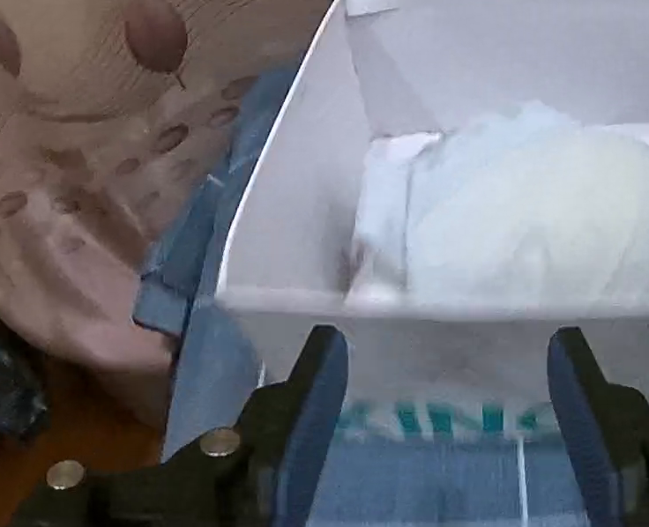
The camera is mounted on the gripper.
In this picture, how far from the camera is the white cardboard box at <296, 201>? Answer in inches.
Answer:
9.1 inches
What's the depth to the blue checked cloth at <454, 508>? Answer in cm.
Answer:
20.6 centimetres
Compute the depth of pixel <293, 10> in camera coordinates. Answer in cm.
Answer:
48.1 centimetres
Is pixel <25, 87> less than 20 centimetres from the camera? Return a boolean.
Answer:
False
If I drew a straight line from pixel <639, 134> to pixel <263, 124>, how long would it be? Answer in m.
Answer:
0.281 metres
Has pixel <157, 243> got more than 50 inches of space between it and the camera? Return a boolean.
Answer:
False
